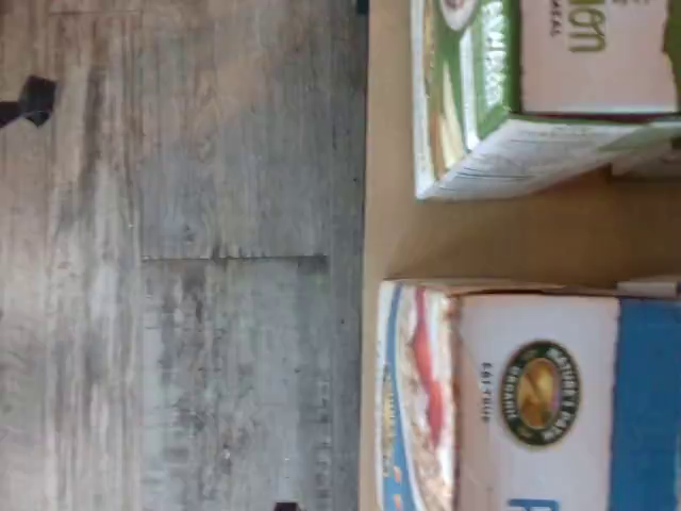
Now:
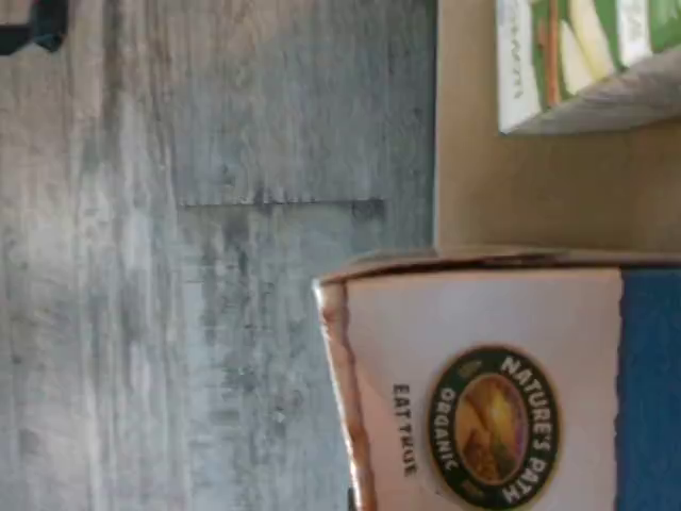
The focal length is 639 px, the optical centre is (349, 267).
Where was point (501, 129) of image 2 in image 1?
[417, 195]
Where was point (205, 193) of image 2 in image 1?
[168, 248]
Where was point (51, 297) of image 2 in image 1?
[21, 341]
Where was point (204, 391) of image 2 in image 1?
[158, 430]
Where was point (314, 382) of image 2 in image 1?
[260, 422]
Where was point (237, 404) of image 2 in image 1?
[188, 442]
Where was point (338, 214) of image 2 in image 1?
[286, 269]
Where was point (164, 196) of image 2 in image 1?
[131, 251]
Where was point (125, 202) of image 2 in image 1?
[95, 256]
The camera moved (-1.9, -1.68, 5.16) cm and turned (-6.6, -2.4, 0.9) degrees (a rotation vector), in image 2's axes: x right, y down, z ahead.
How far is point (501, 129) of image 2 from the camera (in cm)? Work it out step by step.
Same point in image 1: (417, 195)
Lens distortion: small
With the camera's turn undone = (417, 195) rotated by (6.6, 2.4, -0.9) degrees = (444, 117)
Disparity in x = 444 - 501 = -57 px
Pixels from centre = 444 - 349 = 95 px
Depth = (focal length * move right - pixels from centre * move ahead) / disparity = (639 * (-1.9) - 95 * 5.16) / (-57) = (-1214.1 - 490.2) / (-57) = -1704.3 / (-57) = 29.9 cm
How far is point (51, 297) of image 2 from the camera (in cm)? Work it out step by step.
Same point in image 1: (21, 341)
Lens distortion: small
With the camera's turn undone = (21, 341) rotated by (6.6, 2.4, -0.9) degrees = (57, 271)
Disparity in y = 271 - 297 = -26 px
Pixels from centre = 271 - 267 = 4 px
Depth = (focal length * move down - pixels from centre * move ahead) / disparity = (639 * (-1.68) - 4 * 5.16) / (-26) = (-1073.52 - 20.64) / (-26) = -1094.16 / (-26) = 42.1 cm
